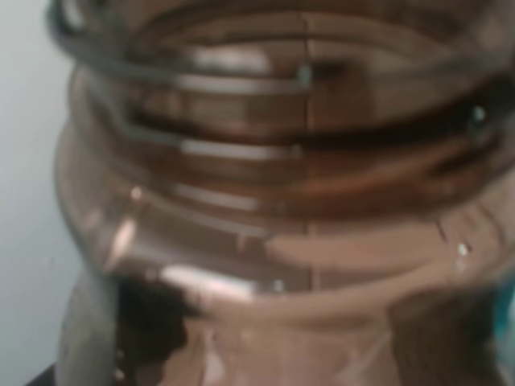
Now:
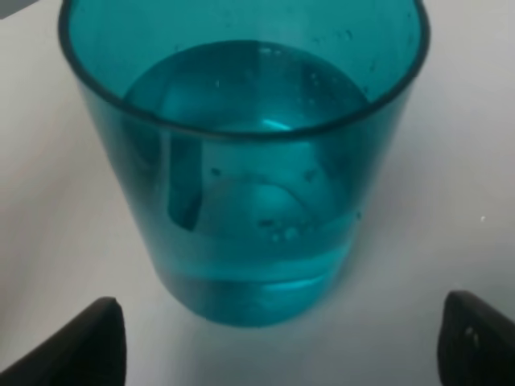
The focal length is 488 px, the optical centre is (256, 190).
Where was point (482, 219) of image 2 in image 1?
out of view
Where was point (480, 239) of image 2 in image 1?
out of view
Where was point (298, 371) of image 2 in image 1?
out of view
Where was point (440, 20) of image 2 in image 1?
out of view
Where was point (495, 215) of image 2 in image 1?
out of view
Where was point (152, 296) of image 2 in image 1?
out of view
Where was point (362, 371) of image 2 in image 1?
out of view
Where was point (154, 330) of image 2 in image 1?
out of view
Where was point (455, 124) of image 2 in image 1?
out of view
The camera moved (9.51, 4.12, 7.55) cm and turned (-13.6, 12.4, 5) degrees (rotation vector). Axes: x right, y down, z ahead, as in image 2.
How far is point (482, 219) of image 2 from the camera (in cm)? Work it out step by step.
Match in image 1: out of view, so can't triangulate
Depth ≈ 18.4 cm
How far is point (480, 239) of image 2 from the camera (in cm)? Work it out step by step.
Match in image 1: out of view, so can't triangulate
Depth ≈ 17.8 cm
